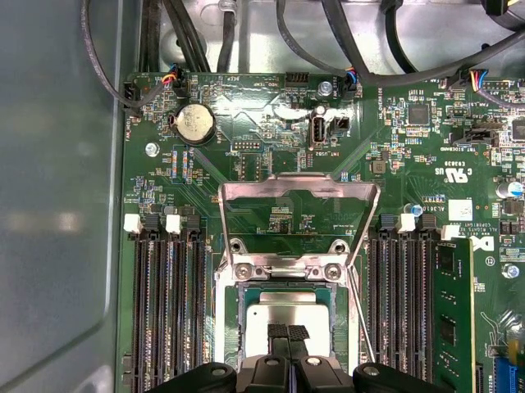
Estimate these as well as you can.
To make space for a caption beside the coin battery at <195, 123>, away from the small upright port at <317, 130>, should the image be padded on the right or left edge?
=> left
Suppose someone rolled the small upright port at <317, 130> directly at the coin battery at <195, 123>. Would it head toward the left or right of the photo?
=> left
